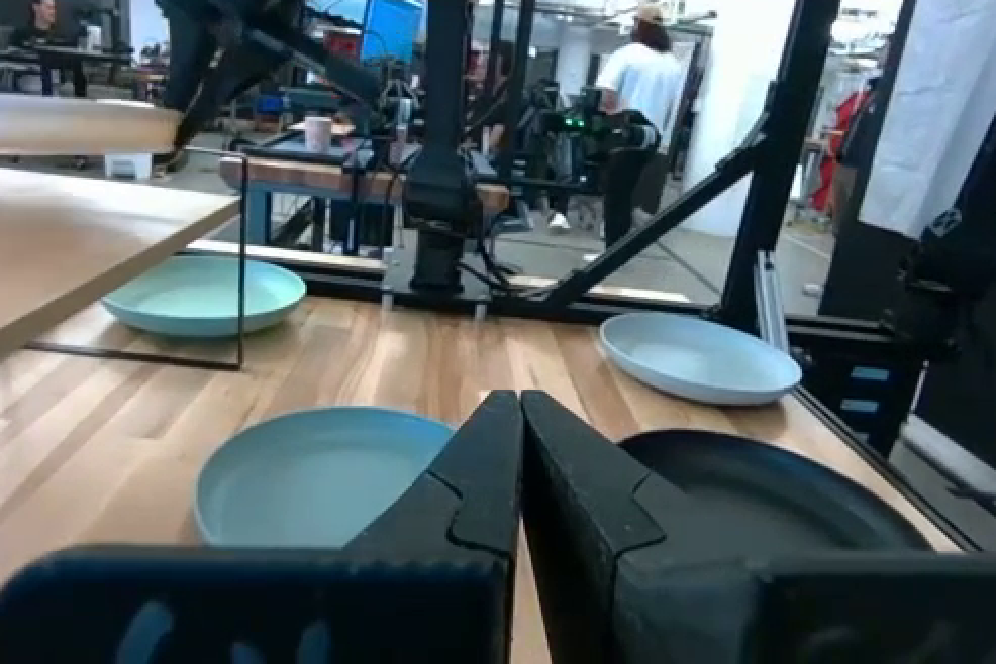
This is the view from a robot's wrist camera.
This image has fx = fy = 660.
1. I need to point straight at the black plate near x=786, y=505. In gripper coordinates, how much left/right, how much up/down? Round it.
right 8 in and down 9 in
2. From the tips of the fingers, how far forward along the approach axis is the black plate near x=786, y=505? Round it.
11 in
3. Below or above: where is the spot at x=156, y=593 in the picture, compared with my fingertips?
below
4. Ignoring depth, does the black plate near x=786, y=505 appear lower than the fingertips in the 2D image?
yes
